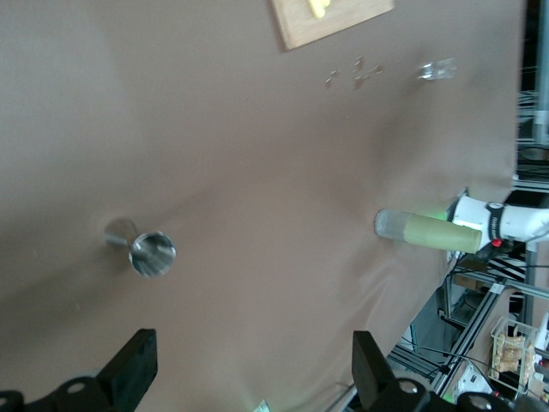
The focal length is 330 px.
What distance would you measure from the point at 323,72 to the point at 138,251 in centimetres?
47.6

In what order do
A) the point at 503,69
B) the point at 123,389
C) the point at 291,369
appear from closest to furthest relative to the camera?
the point at 123,389, the point at 291,369, the point at 503,69

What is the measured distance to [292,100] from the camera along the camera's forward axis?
59.1 cm

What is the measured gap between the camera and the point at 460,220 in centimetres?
112.8

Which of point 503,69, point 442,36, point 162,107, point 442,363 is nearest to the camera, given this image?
point 162,107

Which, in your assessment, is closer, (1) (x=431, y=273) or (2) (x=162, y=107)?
(2) (x=162, y=107)

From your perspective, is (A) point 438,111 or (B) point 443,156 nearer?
(A) point 438,111

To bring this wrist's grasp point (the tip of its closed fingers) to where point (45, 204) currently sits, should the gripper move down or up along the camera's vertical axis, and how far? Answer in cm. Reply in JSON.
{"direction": "up", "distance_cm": 6.8}

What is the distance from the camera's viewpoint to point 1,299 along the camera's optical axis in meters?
0.36

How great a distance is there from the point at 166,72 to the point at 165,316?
34.8 cm

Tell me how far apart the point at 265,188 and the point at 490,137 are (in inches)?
44.56

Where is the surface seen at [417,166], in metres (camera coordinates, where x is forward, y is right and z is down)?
(0.932, 0.393, -0.120)

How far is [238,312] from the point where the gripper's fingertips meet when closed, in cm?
44.5

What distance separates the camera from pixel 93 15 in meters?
0.38

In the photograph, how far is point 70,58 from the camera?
36.9 cm

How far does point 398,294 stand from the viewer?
0.98 meters

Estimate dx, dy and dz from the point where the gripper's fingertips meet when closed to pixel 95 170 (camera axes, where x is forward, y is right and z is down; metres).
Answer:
(0.240, -0.212, -0.110)

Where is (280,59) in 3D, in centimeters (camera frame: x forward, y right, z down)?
(56.0, 0.6, -25.4)

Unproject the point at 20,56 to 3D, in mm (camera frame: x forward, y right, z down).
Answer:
(341, -266, -159)

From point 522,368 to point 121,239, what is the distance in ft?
7.09

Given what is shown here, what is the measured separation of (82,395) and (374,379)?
9.3cm

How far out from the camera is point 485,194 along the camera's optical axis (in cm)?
134.6

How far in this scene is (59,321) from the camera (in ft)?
1.33

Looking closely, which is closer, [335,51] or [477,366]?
[335,51]

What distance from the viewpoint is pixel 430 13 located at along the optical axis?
0.85 meters

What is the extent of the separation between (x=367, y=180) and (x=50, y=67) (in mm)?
633

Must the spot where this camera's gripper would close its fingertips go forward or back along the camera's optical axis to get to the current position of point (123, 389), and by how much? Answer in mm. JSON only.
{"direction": "back", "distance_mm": 46}
